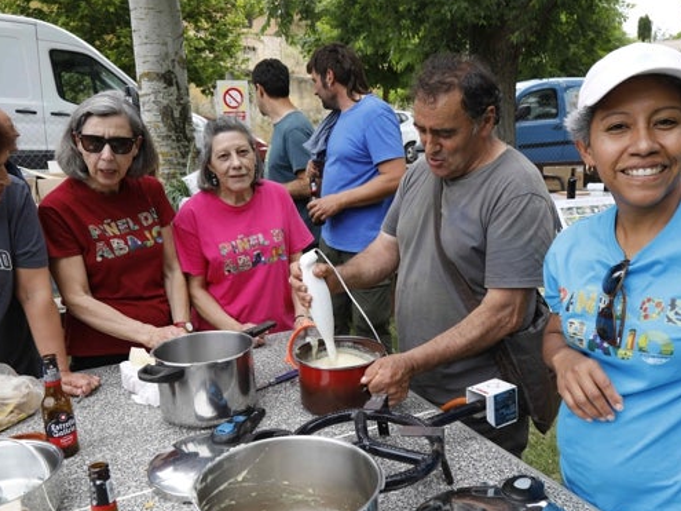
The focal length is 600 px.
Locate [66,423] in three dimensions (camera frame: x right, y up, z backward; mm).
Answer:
(-697, -427, -1507)

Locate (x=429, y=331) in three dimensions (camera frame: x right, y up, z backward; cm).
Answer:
(30, -25, -200)

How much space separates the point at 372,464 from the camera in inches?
42.7

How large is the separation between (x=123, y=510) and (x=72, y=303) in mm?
1134

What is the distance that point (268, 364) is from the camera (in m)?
2.12

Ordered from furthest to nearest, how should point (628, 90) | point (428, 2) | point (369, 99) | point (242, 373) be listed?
1. point (428, 2)
2. point (369, 99)
3. point (242, 373)
4. point (628, 90)

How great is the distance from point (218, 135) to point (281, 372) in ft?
3.75

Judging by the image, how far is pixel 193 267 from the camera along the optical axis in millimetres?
2496

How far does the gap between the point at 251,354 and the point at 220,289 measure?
889mm

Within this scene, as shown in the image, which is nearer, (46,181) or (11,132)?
(11,132)

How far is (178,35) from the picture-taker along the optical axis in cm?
427

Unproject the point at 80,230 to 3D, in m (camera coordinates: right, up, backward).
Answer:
(-0.97, 0.09, -2.23)

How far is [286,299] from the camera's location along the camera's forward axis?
2.61 m

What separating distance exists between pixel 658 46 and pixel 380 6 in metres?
6.62

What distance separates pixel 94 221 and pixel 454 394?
147 cm

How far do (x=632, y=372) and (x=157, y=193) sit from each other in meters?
1.93

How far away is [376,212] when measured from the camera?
3518 mm

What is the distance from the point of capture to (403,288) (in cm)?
209

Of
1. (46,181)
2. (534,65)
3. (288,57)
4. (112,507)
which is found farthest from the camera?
(288,57)

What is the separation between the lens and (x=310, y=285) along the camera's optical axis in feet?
6.00

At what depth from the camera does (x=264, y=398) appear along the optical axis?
183 centimetres

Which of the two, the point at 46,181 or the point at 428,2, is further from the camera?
the point at 428,2

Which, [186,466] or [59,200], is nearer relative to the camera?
[186,466]
